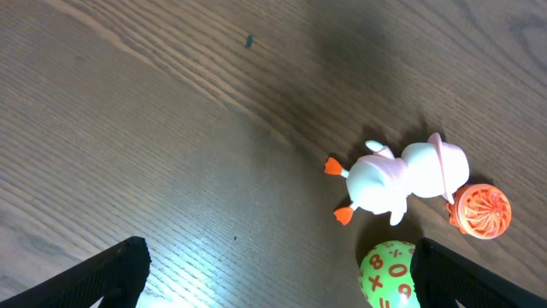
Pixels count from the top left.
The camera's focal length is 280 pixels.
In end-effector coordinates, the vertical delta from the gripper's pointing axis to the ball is 0.114 m down.
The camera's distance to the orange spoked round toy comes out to 0.260 m.
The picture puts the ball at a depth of 0.217 m.
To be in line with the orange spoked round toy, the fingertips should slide 0.194 m to the right.
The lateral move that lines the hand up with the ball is 0.088 m to the right.
